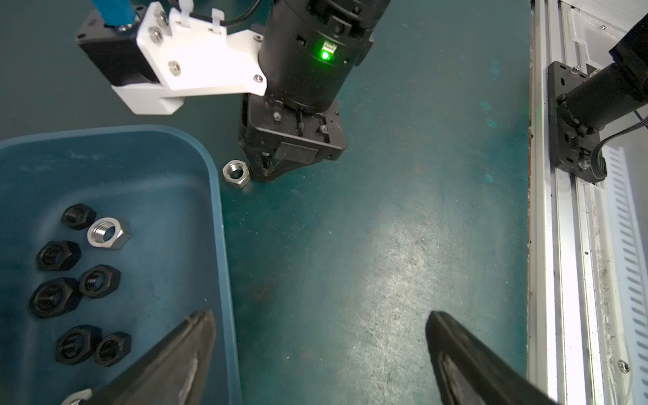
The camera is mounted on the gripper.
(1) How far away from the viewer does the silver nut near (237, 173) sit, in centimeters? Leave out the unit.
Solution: 22.7
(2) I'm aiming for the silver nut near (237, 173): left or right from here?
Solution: left
